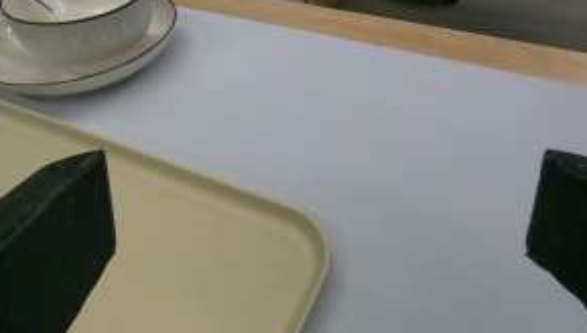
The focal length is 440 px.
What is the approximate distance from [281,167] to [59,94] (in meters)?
0.183

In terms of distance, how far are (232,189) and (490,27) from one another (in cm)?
151.4

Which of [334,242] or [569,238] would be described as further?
[334,242]

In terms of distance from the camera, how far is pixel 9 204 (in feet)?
0.217

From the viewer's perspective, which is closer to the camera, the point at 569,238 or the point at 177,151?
the point at 569,238

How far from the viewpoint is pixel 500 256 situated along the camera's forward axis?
0.804 feet

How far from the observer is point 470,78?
1.190 feet

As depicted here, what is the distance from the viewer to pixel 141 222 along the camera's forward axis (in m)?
0.262

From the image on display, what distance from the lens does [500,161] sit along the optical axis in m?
0.296

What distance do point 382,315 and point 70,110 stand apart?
277 millimetres

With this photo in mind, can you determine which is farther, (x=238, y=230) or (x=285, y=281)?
(x=238, y=230)

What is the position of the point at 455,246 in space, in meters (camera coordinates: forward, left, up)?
(0.250, -0.090, -0.044)

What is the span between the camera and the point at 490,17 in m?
1.561

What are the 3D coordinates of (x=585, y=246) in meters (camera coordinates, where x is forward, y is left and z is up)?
(0.083, -0.054, -0.015)

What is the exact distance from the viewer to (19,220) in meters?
0.062

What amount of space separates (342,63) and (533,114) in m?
0.153

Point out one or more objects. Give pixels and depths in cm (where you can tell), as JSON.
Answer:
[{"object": "bowl", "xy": [78, 11]}, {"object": "tray", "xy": [185, 230], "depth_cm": 25.8}]

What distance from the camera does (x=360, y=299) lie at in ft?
0.751
